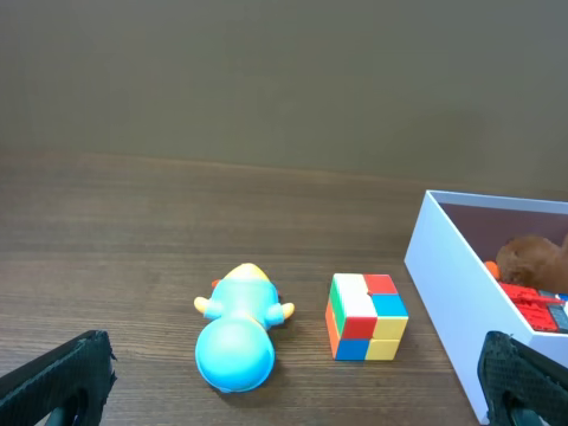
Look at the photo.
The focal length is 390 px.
> How far must the fingertips go to be at the colour cube near 366,312, in m?
0.197
> You're looking through the wrist camera. How would you move to aim straight at the blue duck toy near 234,355, in m? Count right and up as positive.
(-0.040, -0.118)
> how far do the fingers have to go forward to get to the blue duck toy near 234,355
Report lengths in m.
0.111
